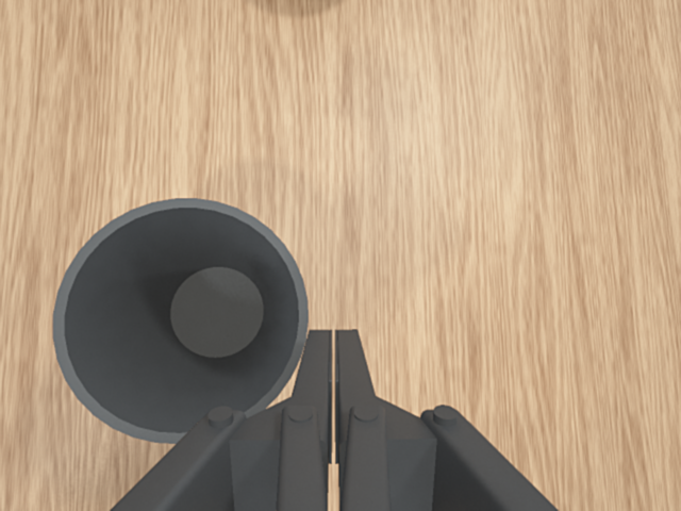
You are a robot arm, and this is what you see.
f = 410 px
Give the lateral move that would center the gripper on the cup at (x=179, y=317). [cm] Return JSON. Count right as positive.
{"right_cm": -7.5}
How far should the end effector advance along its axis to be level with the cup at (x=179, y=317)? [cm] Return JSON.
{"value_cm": 7.6}
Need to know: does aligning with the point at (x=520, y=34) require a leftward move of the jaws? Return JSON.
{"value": false}
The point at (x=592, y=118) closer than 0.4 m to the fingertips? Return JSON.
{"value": true}
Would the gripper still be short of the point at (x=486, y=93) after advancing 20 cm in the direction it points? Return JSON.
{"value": false}
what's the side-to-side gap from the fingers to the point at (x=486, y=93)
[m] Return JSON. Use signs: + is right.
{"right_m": 0.094}
